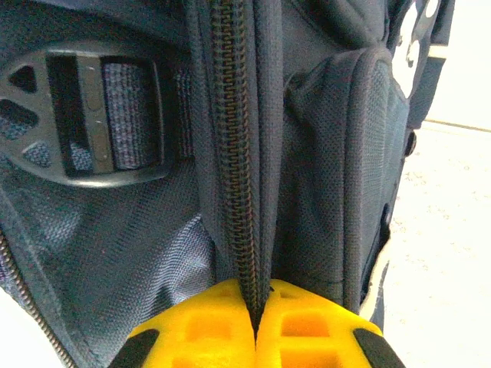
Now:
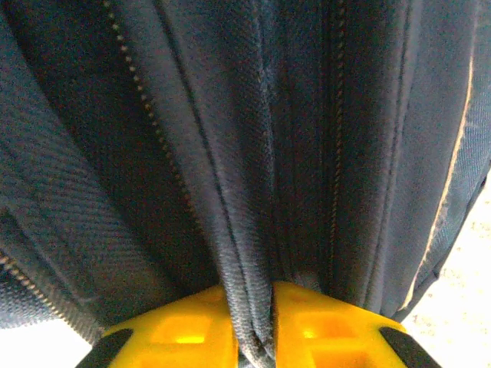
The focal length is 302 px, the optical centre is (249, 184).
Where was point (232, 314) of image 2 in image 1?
moved
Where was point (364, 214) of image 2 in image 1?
moved
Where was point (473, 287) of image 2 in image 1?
[394, 279]
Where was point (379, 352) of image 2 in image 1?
on the gripper
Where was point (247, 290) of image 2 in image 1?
moved
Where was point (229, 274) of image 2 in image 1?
moved
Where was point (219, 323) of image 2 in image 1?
moved
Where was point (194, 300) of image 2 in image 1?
on the gripper
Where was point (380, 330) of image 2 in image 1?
on the gripper
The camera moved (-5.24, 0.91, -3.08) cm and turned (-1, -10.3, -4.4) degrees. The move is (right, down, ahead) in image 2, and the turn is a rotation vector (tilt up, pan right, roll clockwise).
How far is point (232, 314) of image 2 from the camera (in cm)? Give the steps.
Match in image 1: it moved, so can't triangulate
Depth ≈ 7.1 cm
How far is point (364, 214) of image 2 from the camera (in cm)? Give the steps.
Match in image 1: it moved, so can't triangulate
Depth ≈ 7.1 cm
